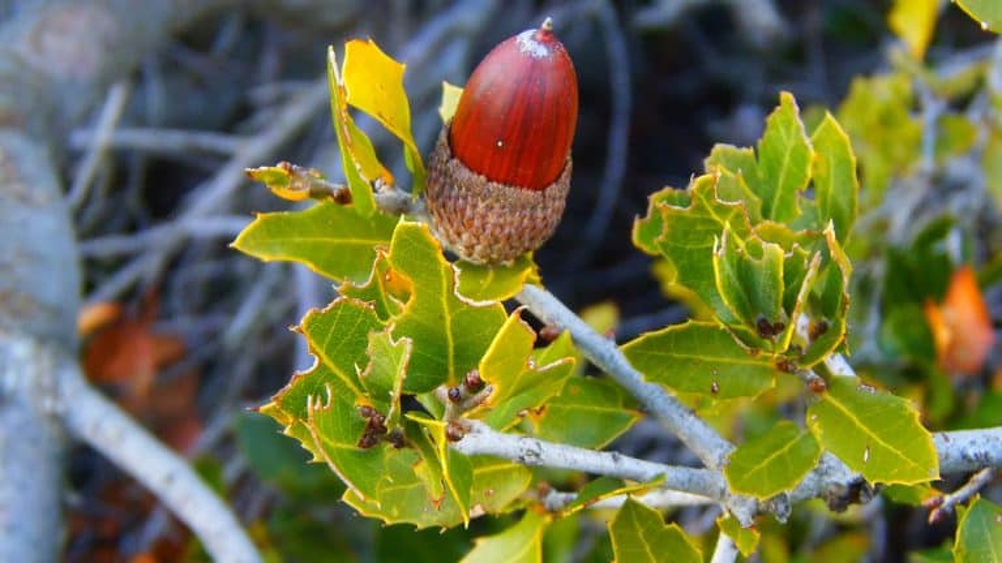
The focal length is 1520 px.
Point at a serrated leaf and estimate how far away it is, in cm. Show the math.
Location: (444, 508)
Edges: (345, 501), (529, 482)
Apparent span = √((529 - 345)² + (501 - 482)²) = 185 px
Physical span ≈ 2.1 cm
Depth = focal length · physical span / apparent span = 1520 · 2.1 / 185 = 17.3 cm
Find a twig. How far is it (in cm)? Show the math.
Location: (586, 460)
Edges: (455, 442), (724, 486)
Apparent span = √((724 - 455)² + (486 - 442)²) = 273 px
Physical span ≈ 3.2 cm
Depth = focal length · physical span / apparent span = 1520 · 3.2 / 273 = 17.8 cm
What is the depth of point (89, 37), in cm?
32.6
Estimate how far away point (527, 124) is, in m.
0.18
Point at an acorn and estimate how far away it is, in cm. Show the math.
Location: (508, 151)
Edges: (474, 261), (547, 18)
Apparent span = √((547 - 474)² + (261 - 18)²) = 254 px
Physical span ≈ 3.0 cm
Depth = focal length · physical span / apparent span = 1520 · 3.0 / 254 = 18.0 cm
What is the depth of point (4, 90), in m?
0.30
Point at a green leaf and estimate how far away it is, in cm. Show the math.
Location: (437, 313)
Edges: (410, 222), (457, 382)
Apparent span = √((457 - 410)² + (382 - 222)²) = 167 px
Physical span ≈ 1.8 cm
Depth = focal length · physical span / apparent span = 1520 · 1.8 / 167 = 16.4 cm
